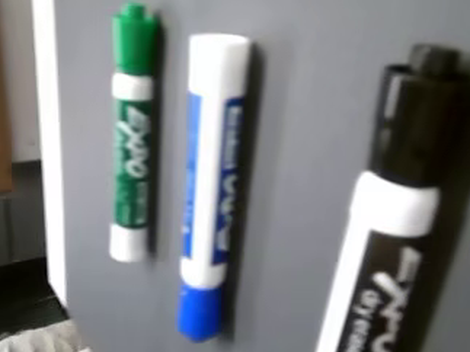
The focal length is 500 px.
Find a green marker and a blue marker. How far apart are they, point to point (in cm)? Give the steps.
Green marker: at (134, 28), depth: about 19.9 cm
Blue marker: at (218, 57), depth: about 15.2 cm
Difference in the image plane: about 4.0 cm
Depth difference = 19.9 - 15.2 = 4.7 cm
Total distance = sqrt(difference in the image plane^2 + depth difference^2) = sqrt(4.0^2 + 4.7^2) = 6.2 cm
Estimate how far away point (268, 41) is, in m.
0.151
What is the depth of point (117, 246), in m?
0.246
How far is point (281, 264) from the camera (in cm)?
16.4
